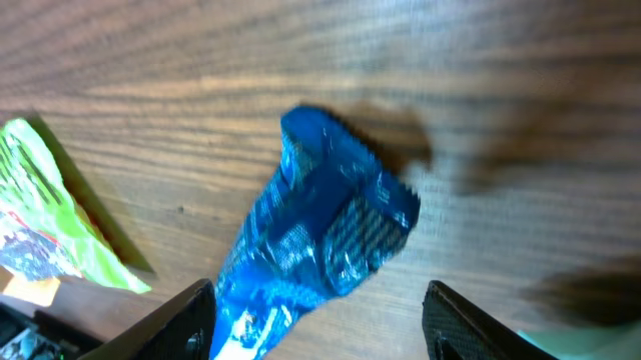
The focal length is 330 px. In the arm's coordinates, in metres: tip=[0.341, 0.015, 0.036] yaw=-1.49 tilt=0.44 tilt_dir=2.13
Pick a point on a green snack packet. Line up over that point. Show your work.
Green snack packet: at (54, 245)
Going straight down, the gripper lands at: (328, 275)
Error right in the image ≈ -0.236 m
Error up in the image ≈ -0.106 m, after correcting for the viewing angle (in raw pixels, the point is above the landing spot)
Image right, in the arm's axes = (cos(yaw), sin(yaw)) = (cos(-1.49), sin(-1.49)) = (0.081, -0.997)
Image up, in the arm's axes = (-sin(yaw), cos(yaw)) = (0.997, 0.081)
Move = error right × image right + error up × image up = -0.236 × (0.081, -0.997) + (-0.106) × (0.997, 0.081) = (-0.125, 0.227) m
Goal = tip + move = (0.341, 0.015) + (-0.125, 0.227) = (0.216, 0.242) m
Distance to move = √((-0.125)² + 0.227²) = 0.259 m
Lined up before moving (within 0.02 m)? 0.259 ≥ 0.02, so no
